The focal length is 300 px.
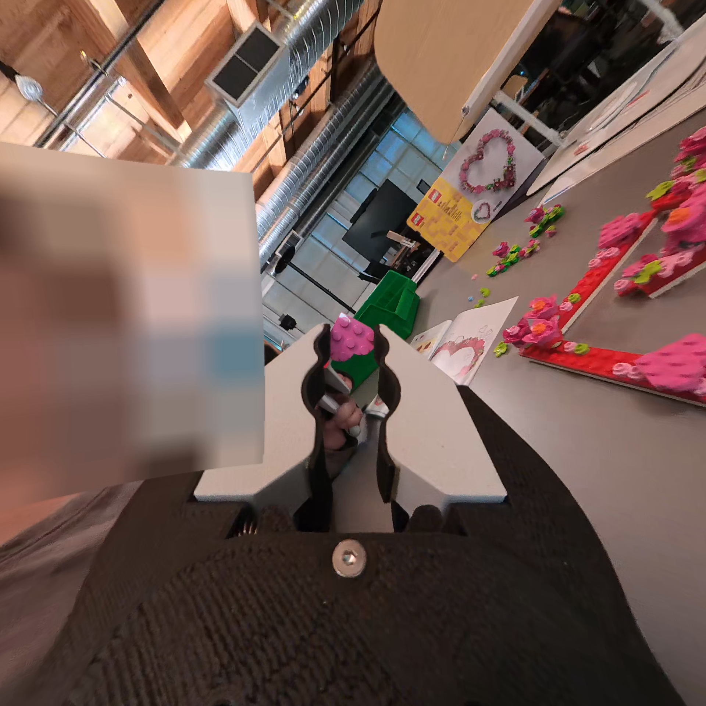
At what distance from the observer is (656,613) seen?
0.313 ft

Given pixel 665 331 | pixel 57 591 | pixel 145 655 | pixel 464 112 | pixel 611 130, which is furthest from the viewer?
pixel 464 112

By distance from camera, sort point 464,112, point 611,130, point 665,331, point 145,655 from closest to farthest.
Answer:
point 145,655 < point 665,331 < point 611,130 < point 464,112

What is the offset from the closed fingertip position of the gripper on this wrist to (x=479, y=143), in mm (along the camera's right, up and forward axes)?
(243, 388, 415)

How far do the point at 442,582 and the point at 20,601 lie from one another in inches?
9.95

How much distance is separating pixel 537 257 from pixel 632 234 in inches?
5.01

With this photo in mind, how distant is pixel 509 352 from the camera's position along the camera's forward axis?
26.0cm

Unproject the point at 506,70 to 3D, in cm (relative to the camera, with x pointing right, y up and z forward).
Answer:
(20.8, 38.3, 40.1)

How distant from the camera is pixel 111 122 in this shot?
8.362 ft

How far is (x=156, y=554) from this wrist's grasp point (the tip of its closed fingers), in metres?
0.117

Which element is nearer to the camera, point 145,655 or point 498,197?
point 145,655

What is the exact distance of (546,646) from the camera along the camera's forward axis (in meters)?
0.041

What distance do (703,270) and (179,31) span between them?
12.998 ft

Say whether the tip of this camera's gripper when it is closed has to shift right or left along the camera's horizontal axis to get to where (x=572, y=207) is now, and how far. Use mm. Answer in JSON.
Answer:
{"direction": "right", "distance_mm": 246}

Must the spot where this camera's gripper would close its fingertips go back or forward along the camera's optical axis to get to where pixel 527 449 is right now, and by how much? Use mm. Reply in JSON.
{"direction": "back", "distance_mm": 80}

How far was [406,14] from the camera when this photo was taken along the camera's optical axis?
45.4 centimetres

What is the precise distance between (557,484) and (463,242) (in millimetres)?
644

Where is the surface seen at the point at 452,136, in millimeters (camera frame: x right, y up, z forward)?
(170, 368, 504)

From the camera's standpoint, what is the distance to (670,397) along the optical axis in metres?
0.128

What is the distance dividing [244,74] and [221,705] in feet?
11.223

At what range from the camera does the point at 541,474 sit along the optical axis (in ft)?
0.222

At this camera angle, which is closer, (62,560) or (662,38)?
(62,560)

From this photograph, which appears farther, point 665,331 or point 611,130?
point 611,130

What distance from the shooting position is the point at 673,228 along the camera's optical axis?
0.498ft

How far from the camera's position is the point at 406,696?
37mm

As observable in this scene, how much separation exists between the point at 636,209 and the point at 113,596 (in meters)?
0.356

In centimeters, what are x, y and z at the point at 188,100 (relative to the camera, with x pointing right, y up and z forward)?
(-167.3, 256.1, 300.6)
